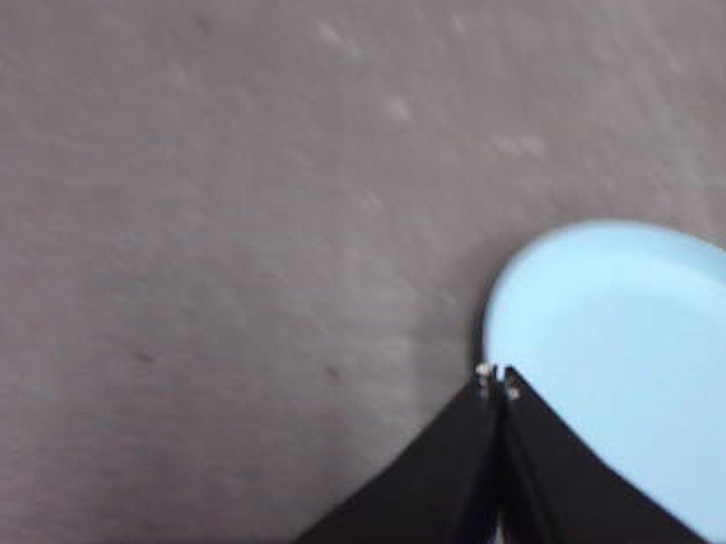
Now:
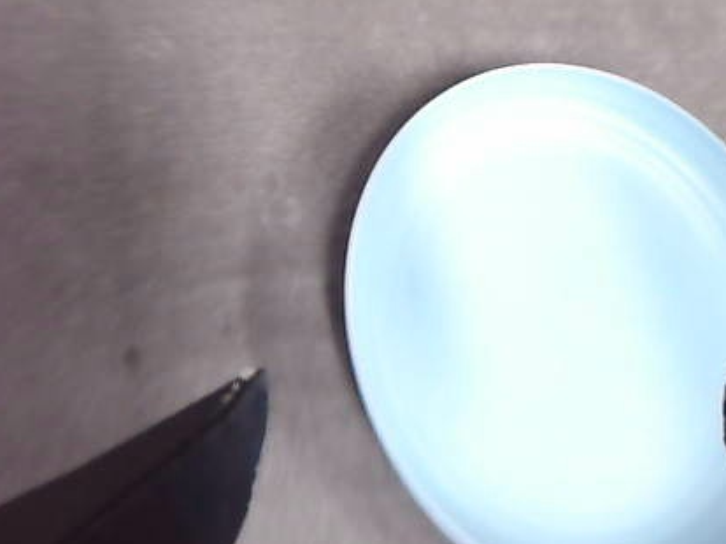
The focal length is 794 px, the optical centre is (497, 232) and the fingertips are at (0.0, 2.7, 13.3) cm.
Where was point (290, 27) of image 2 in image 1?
[456, 202]
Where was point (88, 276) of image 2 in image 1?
[310, 321]
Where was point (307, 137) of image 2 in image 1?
[462, 263]
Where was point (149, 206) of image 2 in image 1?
[353, 289]
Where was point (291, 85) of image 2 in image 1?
[454, 233]
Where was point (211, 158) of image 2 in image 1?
[396, 267]
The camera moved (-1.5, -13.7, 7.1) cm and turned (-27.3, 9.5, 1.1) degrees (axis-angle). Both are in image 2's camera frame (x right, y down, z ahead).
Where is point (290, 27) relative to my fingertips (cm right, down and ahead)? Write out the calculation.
Same point in image 1: (456, 202)
Lens distortion: small
Without the rotation = (456, 202) rotated by (27.3, -9.5, -1.1) degrees = (298, -221)
Shift in y = -221 − 27 = -248 px
Pixels from centre = -221 − 232 = -453 px
Depth = (focal length × move down − pixels from centre × move ahead) / shift = (794 × (-13.7) − (-453) × 7.1) / (-248) = (-10877.8 − (-3216.3)) / (-248) = -7661.5 / (-248) = 30.9 cm
Right of the camera = (x − centre x) × depth / focal length = (290 − 497) × 30.9 / 794 = -8.1 cm
Down from the camera = (y − centre y) × depth / focal length = (27 − 232) × 30.9 / 794 = -8.0 cm
Offset = (right, down, depth) − fingertips = (-8.1, -8.0, 30.9) − (0.0, 2.7, 13.3) = (-8.1, -10.7, 17.6) cm
Would the fingertips close on that exact spot? no
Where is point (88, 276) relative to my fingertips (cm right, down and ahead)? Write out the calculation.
Same point in image 1: (310, 321)
Lens distortion: small
Without the rotation = (310, 321) rotated by (27.3, -9.5, -1.1) degrees = (142, -73)
Shift in y = -73 − 276 = -349 px
Pixels from centre = -73 − 232 = -305 px
Depth = (focal length × move down − pixels from centre × move ahead) / shift = (794 × (-13.7) − (-305) × 7.1) / (-349) = (-10877.8 − (-2165.5)) / (-349) = -8712.3 / (-349) = 25.0 cm
Right of the camera = (x − centre x) × depth / focal length = (88 − 497) × 25.0 / 794 = -12.9 cm
Down from the camera = (y − centre y) × depth / focal length = (276 − 232) × 25.0 / 794 = 1.4 cm
Offset = (right, down, depth) − fingertips = (-12.9, 1.4, 25.0) − (0.0, 2.7, 13.3) = (-12.9, -1.3, 11.7) cm
Would the fingertips close on that exact spot? no
